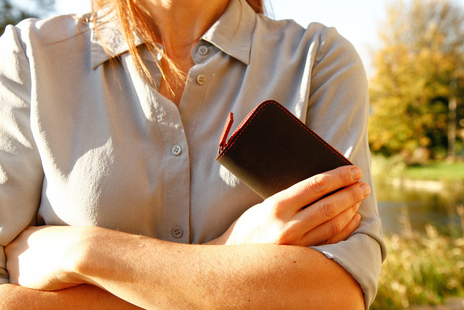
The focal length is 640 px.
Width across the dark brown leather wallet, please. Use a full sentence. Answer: The true width of the dark brown leather wallet is 7.9 cm.
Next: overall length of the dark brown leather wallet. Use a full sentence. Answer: The actual length of the dark brown leather wallet is close to 11.4 cm.
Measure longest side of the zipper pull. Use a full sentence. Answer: The actual length of the zipper pull is close to 3.6 cm.
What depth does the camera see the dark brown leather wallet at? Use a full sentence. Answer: The distance from the camera to the dark brown leather wallet is 54.2 cm.
